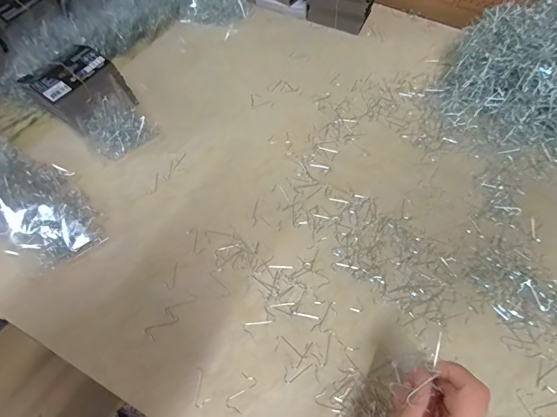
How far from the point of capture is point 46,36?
527 millimetres

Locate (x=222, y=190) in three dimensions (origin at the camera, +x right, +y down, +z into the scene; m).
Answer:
(-0.072, -0.023, 0.466)

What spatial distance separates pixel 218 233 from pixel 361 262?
17.1 cm

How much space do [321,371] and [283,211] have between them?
0.188 meters

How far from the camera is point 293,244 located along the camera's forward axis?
0.432 meters

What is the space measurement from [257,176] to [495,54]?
375mm

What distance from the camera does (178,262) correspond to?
40.3 centimetres

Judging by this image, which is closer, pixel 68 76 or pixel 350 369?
pixel 350 369

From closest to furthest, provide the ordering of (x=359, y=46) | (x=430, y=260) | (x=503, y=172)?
(x=430, y=260) < (x=503, y=172) < (x=359, y=46)

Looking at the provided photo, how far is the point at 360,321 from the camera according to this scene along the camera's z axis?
390 millimetres

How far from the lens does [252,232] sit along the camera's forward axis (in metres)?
0.435

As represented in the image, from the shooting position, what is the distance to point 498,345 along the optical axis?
0.395m

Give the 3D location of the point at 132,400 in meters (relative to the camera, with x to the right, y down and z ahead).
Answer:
(-0.140, 0.184, 0.331)

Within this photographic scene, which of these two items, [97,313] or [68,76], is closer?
[97,313]

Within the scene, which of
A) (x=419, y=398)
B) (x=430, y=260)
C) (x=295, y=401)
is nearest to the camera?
(x=419, y=398)

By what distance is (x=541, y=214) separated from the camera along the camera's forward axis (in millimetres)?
487

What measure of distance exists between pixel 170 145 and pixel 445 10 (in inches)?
22.49

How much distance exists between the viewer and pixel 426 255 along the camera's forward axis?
1.450 feet

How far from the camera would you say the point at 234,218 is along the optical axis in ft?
1.451

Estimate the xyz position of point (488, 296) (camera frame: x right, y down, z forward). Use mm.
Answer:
(234, 100, 422)

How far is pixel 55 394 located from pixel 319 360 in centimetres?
89.8

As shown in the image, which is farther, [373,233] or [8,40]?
[8,40]

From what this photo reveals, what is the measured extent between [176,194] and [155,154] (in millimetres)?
71
